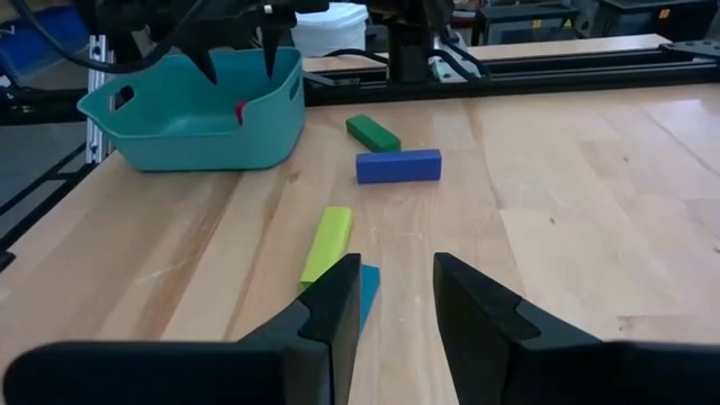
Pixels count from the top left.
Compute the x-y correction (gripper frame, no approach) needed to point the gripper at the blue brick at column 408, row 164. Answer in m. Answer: 0.031 m right, then 0.025 m down
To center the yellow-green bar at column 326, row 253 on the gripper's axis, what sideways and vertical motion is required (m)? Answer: 0.035 m left, then 0.067 m down
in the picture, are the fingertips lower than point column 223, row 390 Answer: no
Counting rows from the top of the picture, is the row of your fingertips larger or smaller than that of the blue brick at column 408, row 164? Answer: larger
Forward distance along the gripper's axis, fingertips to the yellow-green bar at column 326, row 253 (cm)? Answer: about 13.5 cm
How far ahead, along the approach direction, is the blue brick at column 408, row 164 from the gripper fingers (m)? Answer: about 0.221 m
